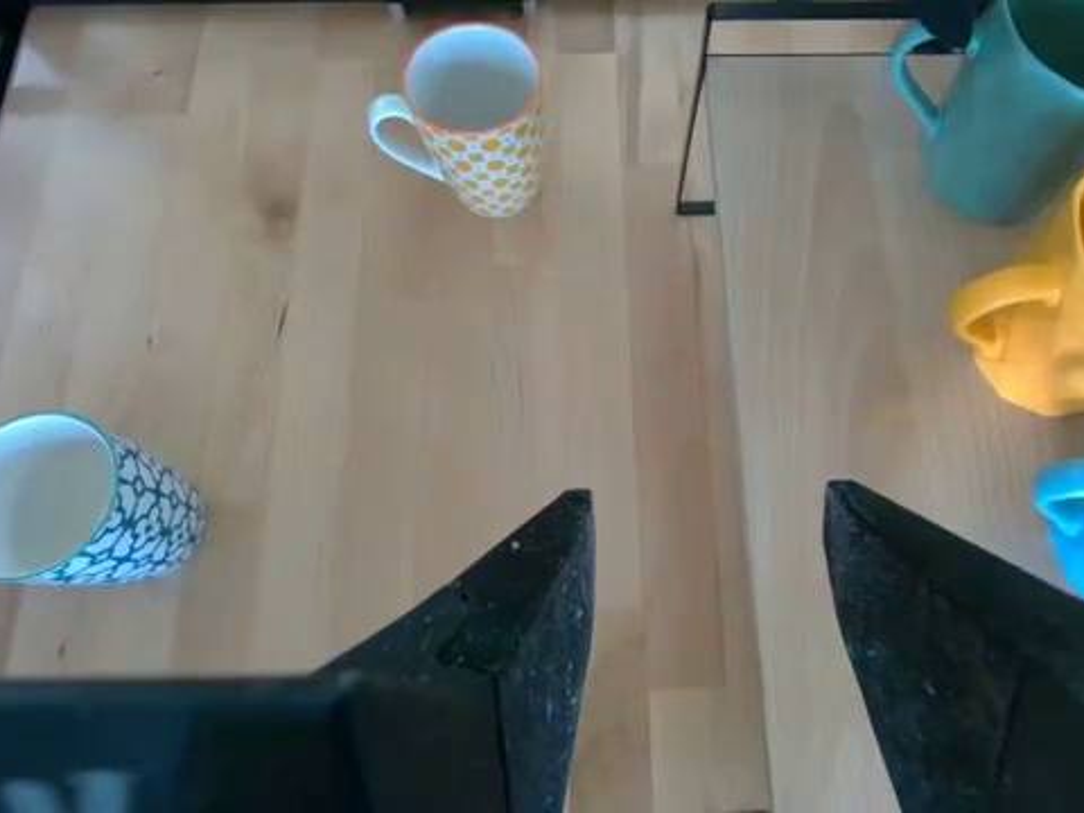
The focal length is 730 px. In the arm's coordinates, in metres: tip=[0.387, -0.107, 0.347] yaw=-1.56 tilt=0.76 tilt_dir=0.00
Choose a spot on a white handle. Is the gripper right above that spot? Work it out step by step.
White handle: pixel (389, 109)
Where the gripper would land: (641, 669)
Offset right in the picture ≈ -0.157 m
Offset up in the picture ≈ 0.315 m
Picture right, in the arm's axes = (cos(yaw), sin(yaw)) = (cos(-1.56), sin(-1.56)) = (0.011, -1.000)
Picture up, in the arm's axes = (-sin(yaw), cos(yaw)) = (1.000, 0.011)
Move = offset right · picture right + offset up · picture up = -0.157 · (0.011, -1.000) + 0.315 · (1.000, 0.011) = (0.313, 0.160) m
Goal = tip + move = (0.387, -0.107) + (0.313, 0.160) = (0.700, 0.053) m
Distance to move = √(0.313² + 0.160²) = 0.352 m
Lined up (within 0.02 m)? 0.352 ≥ 0.02, so no
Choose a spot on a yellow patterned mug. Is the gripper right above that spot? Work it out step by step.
Yellow patterned mug: pixel (468, 105)
Where the gripper would land: (641, 669)
Offset right in the picture ≈ -0.111 m
Offset up in the picture ≈ 0.327 m
Picture right, in the arm's axes = (cos(yaw), sin(yaw)) = (cos(-1.56), sin(-1.56)) = (0.011, -1.000)
Picture up, in the arm's axes = (-sin(yaw), cos(yaw)) = (1.000, 0.011)
Move = offset right · picture right + offset up · picture up = -0.111 · (0.011, -1.000) + 0.327 · (1.000, 0.011) = (0.326, 0.115) m
Goal = tip + move = (0.387, -0.107) + (0.326, 0.115) = (0.713, 0.008) m
Distance to move = √(0.326² + 0.115²) = 0.346 m
Lined up (within 0.02 m)? 0.346 ≥ 0.02, so no
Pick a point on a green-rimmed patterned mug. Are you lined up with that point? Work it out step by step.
Green-rimmed patterned mug: pixel (62, 509)
Where the gripper would land: (641, 669)
Offset right in the picture ≈ -0.296 m
Offset up in the picture ≈ 0.069 m
Picture right, in the arm's axes = (cos(yaw), sin(yaw)) = (cos(-1.56), sin(-1.56)) = (0.011, -1.000)
Picture up, in the arm's axes = (-sin(yaw), cos(yaw)) = (1.000, 0.011)
Move = offset right · picture right + offset up · picture up = -0.296 · (0.011, -1.000) + 0.069 · (1.000, 0.011) = (0.066, 0.297) m
Goal = tip + move = (0.387, -0.107) + (0.066, 0.297) = (0.453, 0.190) m
Distance to move = √(0.066² + 0.297²) = 0.304 m
Lined up (within 0.02 m)? 0.304 ≥ 0.02, so no
